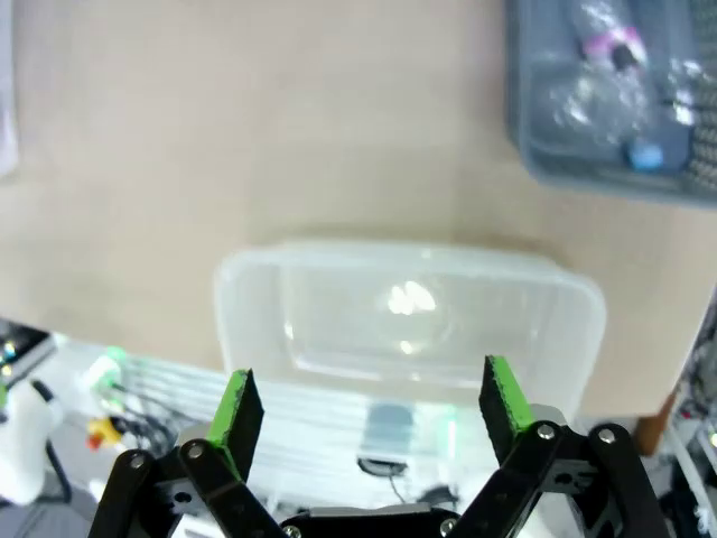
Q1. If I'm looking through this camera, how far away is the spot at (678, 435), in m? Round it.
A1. Estimated at 1.37 meters.

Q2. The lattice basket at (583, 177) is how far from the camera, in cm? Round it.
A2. The lattice basket at (583, 177) sits about 23 centimeters away.

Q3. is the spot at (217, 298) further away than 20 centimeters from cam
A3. yes

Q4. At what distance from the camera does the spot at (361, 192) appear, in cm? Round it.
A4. It's 38 centimeters away.

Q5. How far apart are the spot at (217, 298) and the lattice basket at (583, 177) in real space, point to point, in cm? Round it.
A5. My estimate is 30 centimeters.

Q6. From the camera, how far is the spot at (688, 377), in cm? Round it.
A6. About 126 centimeters.

